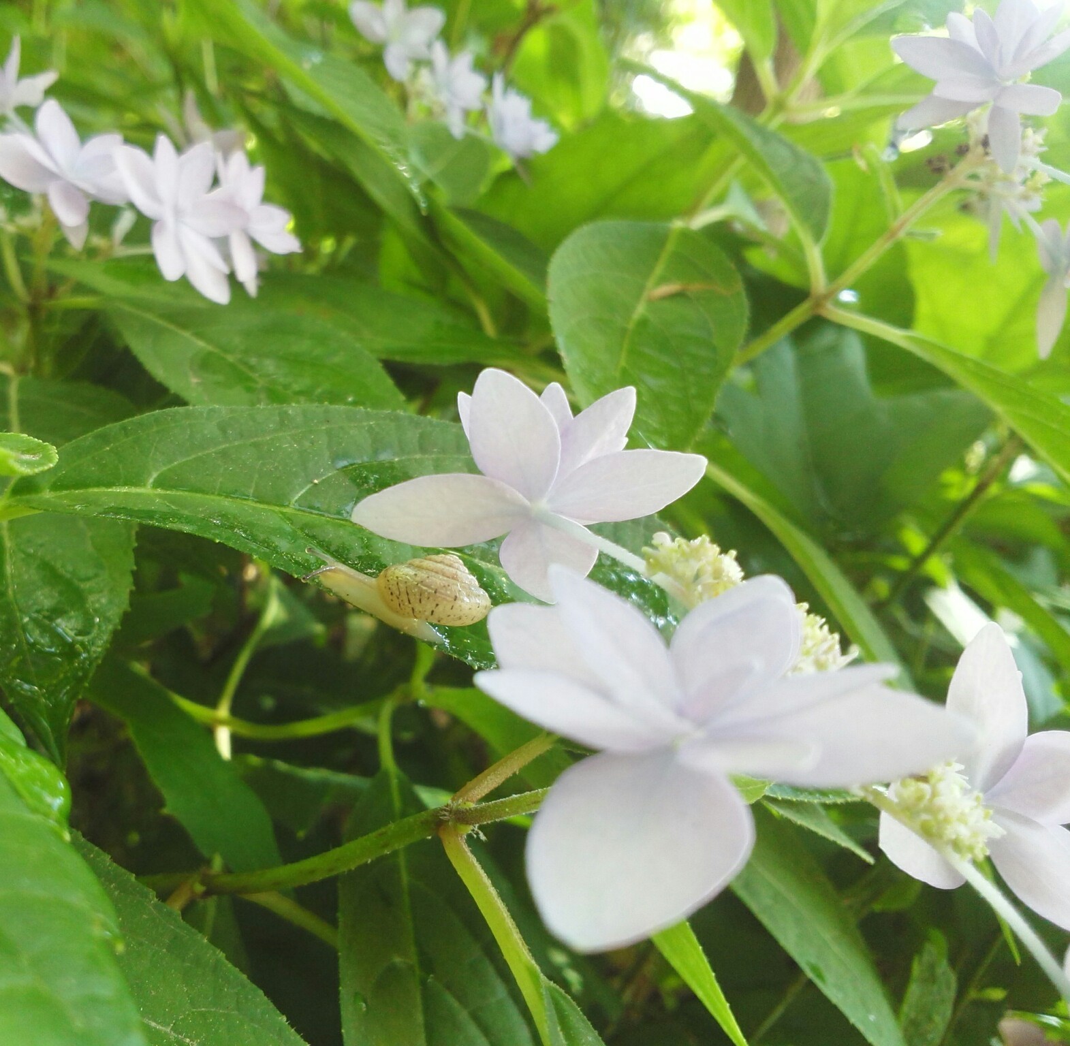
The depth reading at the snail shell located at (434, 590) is 13cm.
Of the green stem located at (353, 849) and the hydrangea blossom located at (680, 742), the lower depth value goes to the hydrangea blossom.
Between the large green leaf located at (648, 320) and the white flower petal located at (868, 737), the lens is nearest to the white flower petal.
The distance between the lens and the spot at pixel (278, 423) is 15cm.
